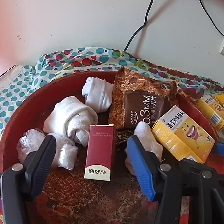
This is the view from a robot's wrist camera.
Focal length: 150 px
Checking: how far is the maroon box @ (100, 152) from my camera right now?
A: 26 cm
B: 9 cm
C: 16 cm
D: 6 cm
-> C
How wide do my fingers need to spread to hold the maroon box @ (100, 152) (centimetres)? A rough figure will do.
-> 3 cm
